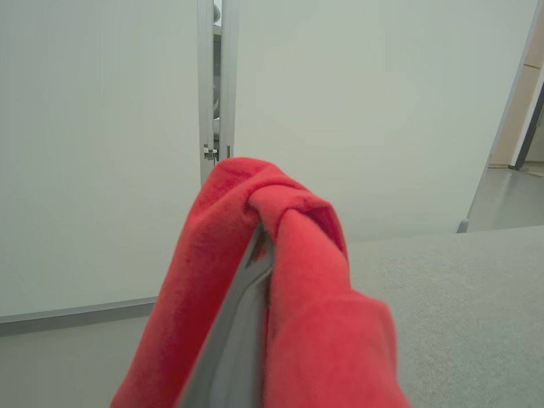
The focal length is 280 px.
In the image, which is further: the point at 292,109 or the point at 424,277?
the point at 292,109

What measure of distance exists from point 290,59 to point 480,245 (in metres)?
0.556

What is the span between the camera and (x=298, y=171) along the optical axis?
736mm

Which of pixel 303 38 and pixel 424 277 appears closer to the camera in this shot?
pixel 424 277

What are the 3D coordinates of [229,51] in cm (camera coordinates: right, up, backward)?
(-9.1, 32.4, -58.3)

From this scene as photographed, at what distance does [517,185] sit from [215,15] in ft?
9.963

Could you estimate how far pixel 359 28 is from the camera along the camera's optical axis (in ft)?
2.087

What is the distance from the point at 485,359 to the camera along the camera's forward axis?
28.4cm

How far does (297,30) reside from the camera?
1.976ft

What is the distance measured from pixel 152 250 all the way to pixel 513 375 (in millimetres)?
694

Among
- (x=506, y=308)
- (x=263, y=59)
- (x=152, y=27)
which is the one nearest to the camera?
(x=506, y=308)

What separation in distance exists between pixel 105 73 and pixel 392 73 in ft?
2.177

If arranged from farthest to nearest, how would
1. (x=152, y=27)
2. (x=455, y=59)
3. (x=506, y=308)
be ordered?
(x=455, y=59)
(x=152, y=27)
(x=506, y=308)

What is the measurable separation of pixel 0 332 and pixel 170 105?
682 millimetres

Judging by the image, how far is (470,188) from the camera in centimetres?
95.9

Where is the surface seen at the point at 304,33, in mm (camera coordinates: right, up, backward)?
(72, 378, -608)

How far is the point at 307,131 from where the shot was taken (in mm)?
704

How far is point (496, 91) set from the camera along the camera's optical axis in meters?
0.825

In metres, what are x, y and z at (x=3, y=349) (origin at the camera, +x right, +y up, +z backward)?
(-0.612, -0.332, -0.593)

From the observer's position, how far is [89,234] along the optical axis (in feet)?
2.068

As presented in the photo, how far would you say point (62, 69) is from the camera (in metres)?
0.502

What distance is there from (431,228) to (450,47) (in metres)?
0.569
